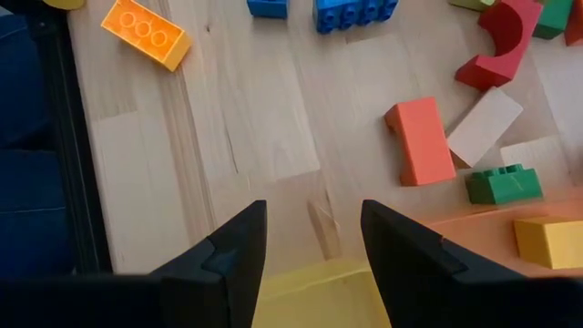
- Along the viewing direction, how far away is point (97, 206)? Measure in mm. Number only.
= 252
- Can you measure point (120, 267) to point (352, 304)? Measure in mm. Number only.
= 194
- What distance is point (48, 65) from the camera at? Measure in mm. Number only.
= 260
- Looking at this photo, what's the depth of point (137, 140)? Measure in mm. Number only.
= 255
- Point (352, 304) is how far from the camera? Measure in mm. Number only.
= 231
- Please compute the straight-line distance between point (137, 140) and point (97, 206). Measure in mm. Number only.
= 66
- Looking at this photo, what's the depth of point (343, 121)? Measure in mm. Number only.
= 244
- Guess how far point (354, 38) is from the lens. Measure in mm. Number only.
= 249
